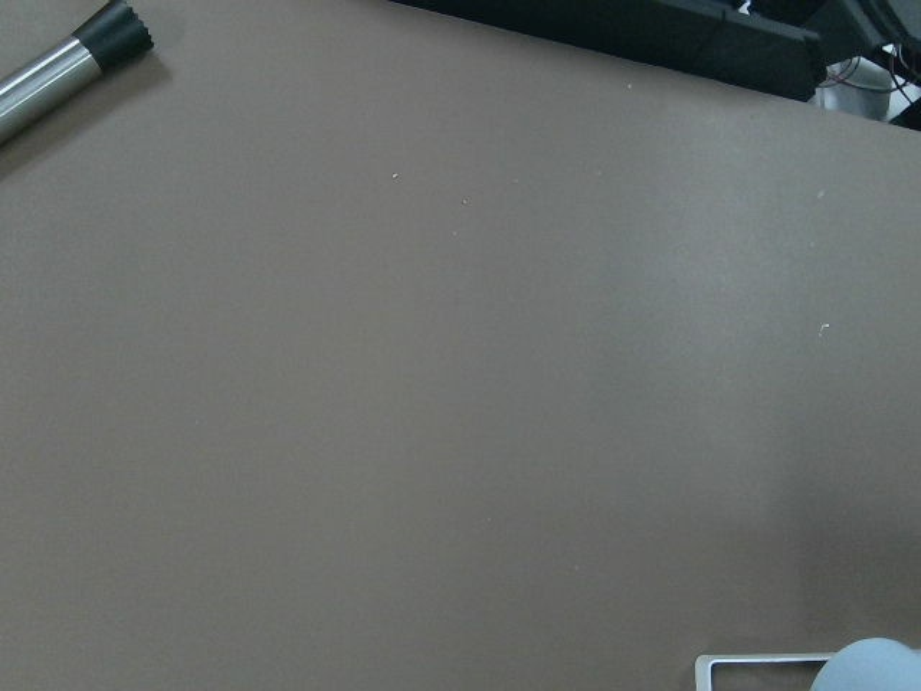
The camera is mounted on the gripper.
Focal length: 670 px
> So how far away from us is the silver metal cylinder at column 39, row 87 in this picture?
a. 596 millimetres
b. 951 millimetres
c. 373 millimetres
c
